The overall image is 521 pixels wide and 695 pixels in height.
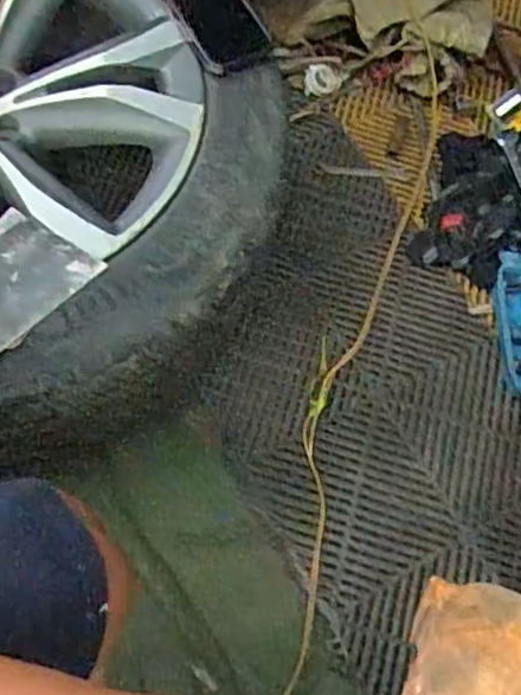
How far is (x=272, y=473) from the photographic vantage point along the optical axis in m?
0.906

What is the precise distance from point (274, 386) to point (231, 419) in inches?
2.88

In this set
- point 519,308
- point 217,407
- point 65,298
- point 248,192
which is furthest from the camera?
point 519,308

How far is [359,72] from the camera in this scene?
116.5 cm

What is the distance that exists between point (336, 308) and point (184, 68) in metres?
0.373

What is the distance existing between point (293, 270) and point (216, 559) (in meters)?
0.404

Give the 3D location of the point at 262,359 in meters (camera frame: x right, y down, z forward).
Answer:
(0.001, 0.016, 0.955)

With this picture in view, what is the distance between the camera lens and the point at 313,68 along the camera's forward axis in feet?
3.754

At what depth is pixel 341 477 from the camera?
913 mm

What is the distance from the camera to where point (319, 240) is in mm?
1062

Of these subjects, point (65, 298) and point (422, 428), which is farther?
point (422, 428)

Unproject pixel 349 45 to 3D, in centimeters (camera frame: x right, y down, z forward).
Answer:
(13.9, -47.3, 115.8)

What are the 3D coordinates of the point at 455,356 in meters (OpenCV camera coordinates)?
(0.260, 0.013, 1.005)

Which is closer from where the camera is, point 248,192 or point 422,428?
point 248,192

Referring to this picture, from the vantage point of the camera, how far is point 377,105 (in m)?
1.165

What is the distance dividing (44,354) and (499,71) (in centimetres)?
90.9

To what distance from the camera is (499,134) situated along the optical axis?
3.801 ft

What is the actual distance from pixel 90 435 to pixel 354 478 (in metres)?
0.356

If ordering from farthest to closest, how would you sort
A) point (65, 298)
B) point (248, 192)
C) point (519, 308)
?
point (519, 308)
point (248, 192)
point (65, 298)

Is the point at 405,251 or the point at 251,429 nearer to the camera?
the point at 251,429

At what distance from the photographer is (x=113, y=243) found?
0.735m

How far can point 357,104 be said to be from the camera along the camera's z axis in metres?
1.163

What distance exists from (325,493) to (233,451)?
122mm
